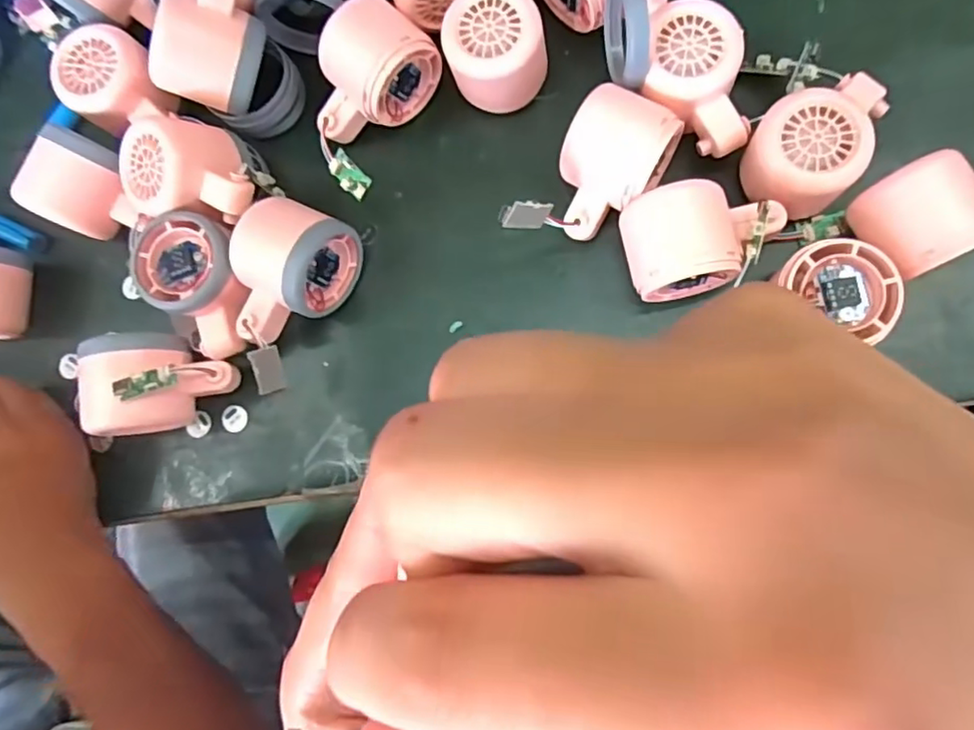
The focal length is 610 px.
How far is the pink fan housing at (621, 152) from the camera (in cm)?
34.5
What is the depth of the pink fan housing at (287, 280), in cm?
35.9
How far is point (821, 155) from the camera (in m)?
0.315
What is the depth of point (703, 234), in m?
0.311
